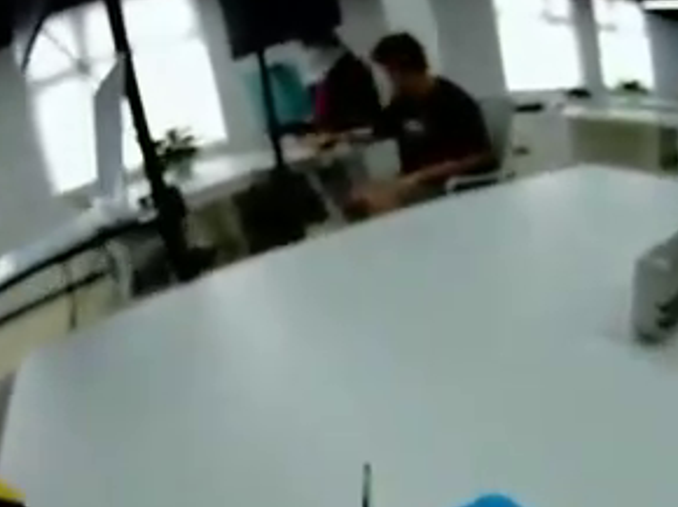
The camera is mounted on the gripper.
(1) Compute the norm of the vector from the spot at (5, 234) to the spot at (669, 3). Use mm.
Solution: 7635
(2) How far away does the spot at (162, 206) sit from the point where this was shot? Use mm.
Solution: 848
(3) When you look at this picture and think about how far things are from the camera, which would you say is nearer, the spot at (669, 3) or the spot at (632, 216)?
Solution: spot at (632, 216)
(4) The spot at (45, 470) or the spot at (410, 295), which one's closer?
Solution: spot at (45, 470)
